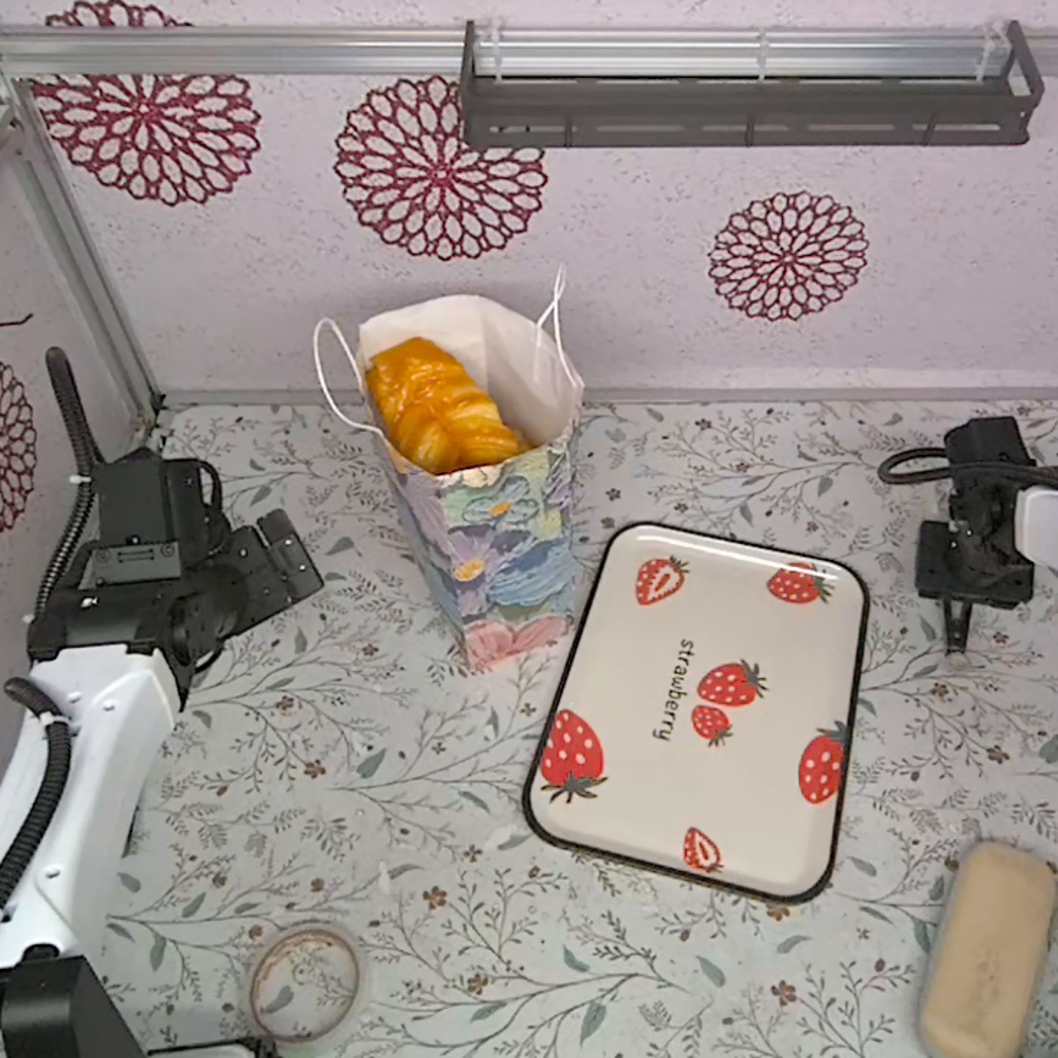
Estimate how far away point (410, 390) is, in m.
0.94
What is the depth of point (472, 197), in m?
1.09
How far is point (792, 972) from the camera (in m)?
0.84
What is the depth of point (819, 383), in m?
1.28
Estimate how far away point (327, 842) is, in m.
0.91
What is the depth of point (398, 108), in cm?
100.7
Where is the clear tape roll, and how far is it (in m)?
(308, 972), 0.843 m
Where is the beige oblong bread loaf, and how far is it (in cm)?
(995, 919), 83.8 cm
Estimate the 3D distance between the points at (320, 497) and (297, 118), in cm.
38.4
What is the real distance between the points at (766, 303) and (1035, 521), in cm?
51.4
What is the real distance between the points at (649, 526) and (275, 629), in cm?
38.7
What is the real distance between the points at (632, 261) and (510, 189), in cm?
15.6
